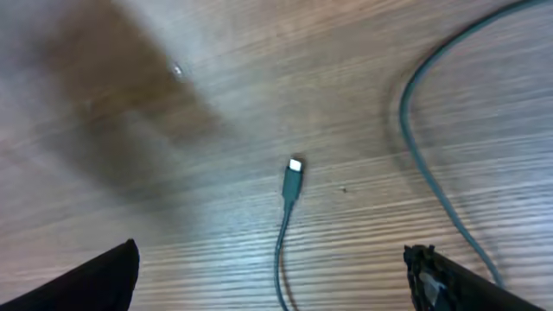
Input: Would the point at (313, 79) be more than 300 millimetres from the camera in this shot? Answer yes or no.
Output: No.
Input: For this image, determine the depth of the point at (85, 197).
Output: 254 millimetres.
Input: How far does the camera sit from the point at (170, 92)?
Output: 198 millimetres.
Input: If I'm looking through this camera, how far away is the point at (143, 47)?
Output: 190 millimetres.
